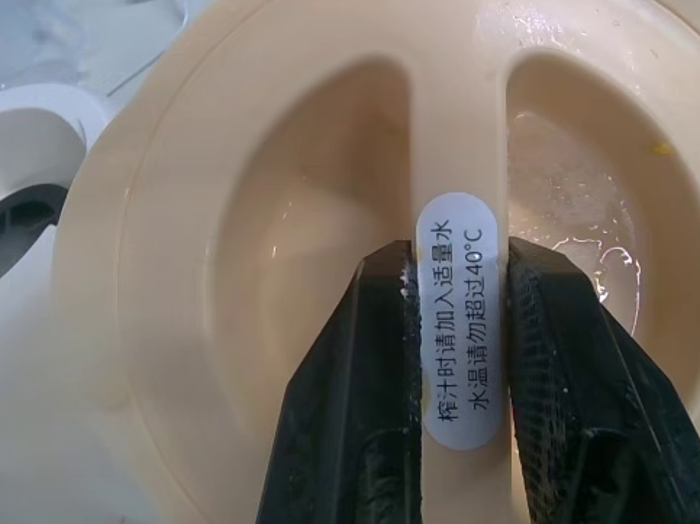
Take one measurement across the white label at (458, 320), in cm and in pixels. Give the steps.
Actual span ≈ 4.0 cm
Endpoints: (455, 193), (463, 449)
Span in the image = √((463 - 455)² + (449 - 193)²) = 256 px
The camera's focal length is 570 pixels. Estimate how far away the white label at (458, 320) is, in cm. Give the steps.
Depth = focal length · actual span / span in the image = 570 · 4.0 / 256 = 8.9 cm
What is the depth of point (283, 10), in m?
0.108
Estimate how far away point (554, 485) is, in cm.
6.6
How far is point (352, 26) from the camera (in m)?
0.105
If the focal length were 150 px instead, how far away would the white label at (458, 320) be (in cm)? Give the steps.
Depth = focal length · actual span / span in the image = 150 · 4.0 / 256 = 2.3 cm
